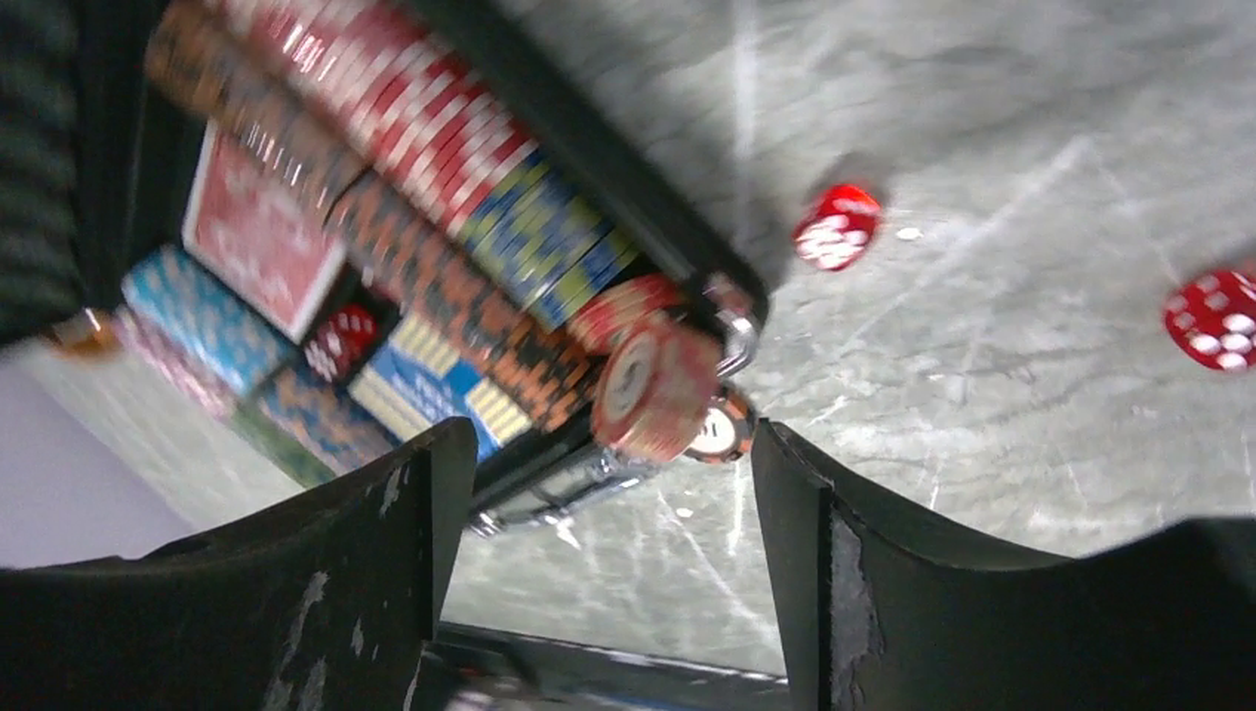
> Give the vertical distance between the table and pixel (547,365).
Its height is 42 mm.
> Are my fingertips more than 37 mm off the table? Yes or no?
Yes
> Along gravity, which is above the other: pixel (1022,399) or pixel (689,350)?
It's pixel (689,350).
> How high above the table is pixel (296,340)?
Its height is 25 mm.
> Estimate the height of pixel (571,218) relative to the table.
Its height is 37 mm.
